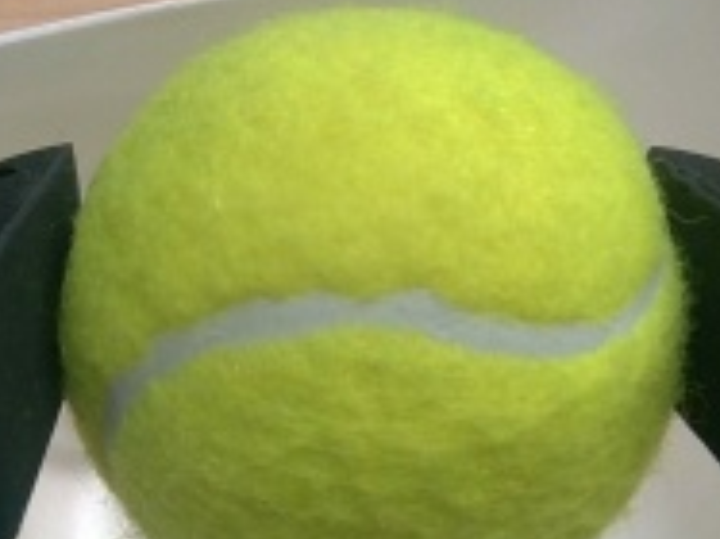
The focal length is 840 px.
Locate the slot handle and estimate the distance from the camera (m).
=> No slot handle in view, so I can't say.
Point to the yellow tennis ball, then give the depth in m.
=> (375, 317), 0.072 m
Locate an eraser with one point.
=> No eraser in view, so I can't say.
